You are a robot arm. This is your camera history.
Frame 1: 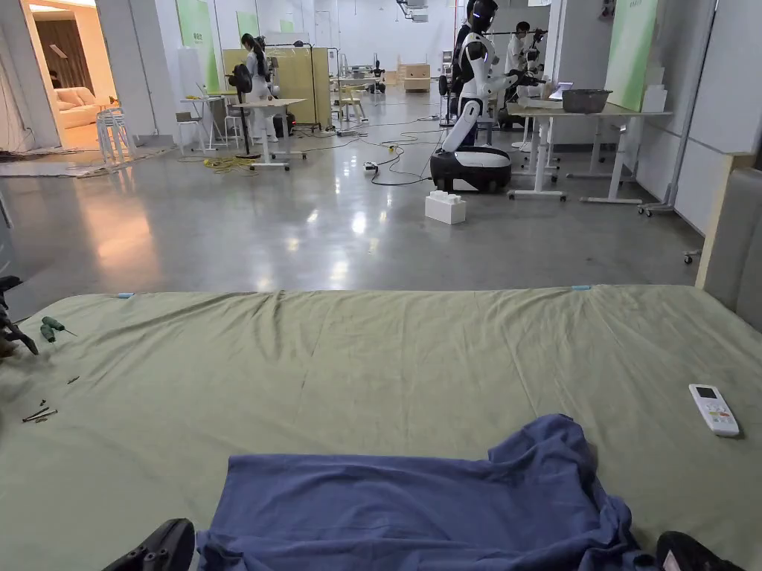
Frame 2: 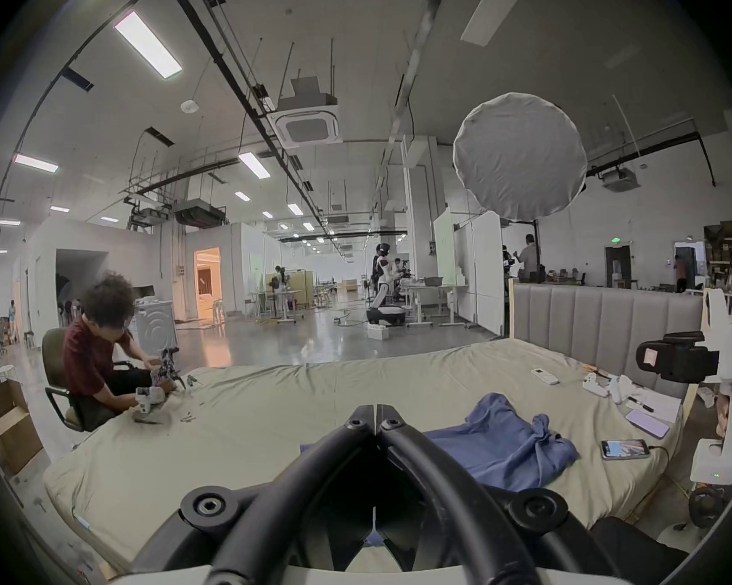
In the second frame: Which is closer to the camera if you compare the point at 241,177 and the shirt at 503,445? The shirt at 503,445
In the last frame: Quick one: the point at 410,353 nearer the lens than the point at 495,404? Nope
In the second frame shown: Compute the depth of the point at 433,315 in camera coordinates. About 16.8 feet
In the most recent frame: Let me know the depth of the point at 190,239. About 21.0 feet
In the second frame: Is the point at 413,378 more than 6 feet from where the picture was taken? Nope
